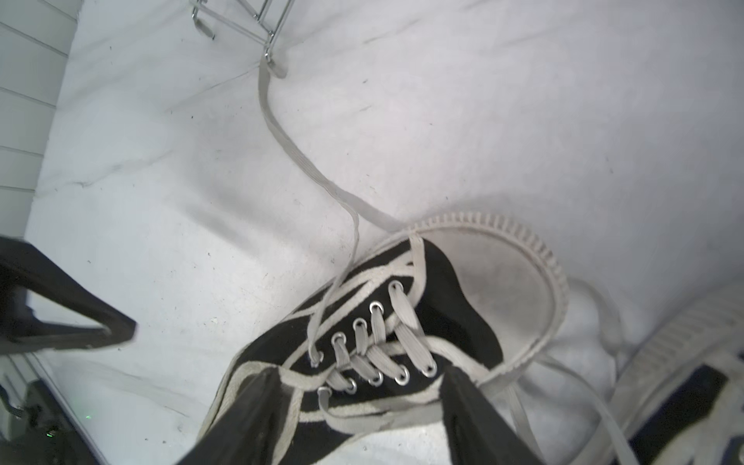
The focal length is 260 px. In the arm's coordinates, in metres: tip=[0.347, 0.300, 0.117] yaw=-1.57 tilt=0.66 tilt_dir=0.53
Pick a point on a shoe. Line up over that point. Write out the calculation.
Shoe: pixel (424, 309)
Spot straight below the gripper: (392, 347)
Gap right in the picture ≈ 0.015 m
Gap up in the picture ≈ 0.017 m
Picture right, in the arm's axes = (cos(yaw), sin(yaw)) = (cos(-1.57), sin(-1.57)) = (0.001, -1.000)
Picture up, in the arm's axes = (-sin(yaw), cos(yaw)) = (1.000, 0.001)
Move = gap right × picture right + gap up × picture up = 0.015 × (0.001, -1.000) + 0.017 × (1.000, 0.001) = (0.017, -0.015) m
New position = tip + move = (0.347, 0.300) + (0.017, -0.015) = (0.364, 0.285) m
Distance to move = √(0.017² + (-0.015)²) = 0.023 m
Lined up before the move (within 0.02 m)? 0.023 ≥ 0.02, so no
